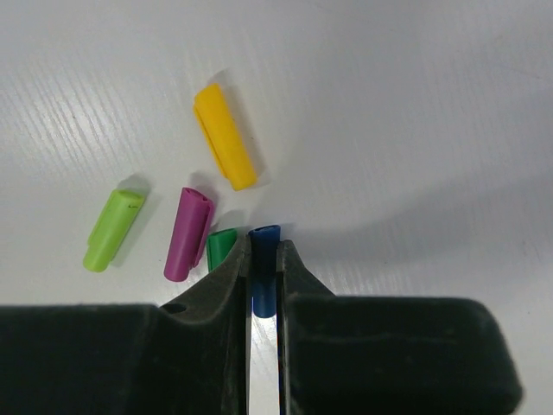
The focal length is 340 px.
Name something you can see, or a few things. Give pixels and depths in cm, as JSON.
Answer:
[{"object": "blue cap", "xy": [263, 277], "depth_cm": 14.3}, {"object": "light green cap", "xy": [112, 229], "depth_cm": 14.7}, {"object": "purple cap", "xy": [187, 233], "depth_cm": 14.4}, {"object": "dark green cap", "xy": [220, 248], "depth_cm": 14.4}, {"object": "yellow cap", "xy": [225, 137], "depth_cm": 13.3}]

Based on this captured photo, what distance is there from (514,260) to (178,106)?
15.6cm

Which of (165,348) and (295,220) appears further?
(295,220)

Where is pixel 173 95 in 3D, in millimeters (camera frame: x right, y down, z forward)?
(-45, -45, 139)

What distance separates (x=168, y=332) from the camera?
43 millimetres

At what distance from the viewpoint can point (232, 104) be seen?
0.138 m

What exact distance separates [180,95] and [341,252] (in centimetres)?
9.5

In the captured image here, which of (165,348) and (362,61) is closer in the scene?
(165,348)

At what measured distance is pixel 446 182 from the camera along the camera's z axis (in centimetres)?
13.8

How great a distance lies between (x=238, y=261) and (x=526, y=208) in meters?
0.119

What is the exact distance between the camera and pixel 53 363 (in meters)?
0.030

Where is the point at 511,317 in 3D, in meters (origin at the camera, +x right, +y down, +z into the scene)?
(0.102, 0.050, 0.150)

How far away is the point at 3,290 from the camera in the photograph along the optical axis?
6.60 inches

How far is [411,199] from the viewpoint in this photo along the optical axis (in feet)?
0.462

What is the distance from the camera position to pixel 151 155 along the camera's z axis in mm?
145

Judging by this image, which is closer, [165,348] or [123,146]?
[165,348]

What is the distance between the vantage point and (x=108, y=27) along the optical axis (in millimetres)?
134

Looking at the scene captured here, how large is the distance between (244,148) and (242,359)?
7.8cm
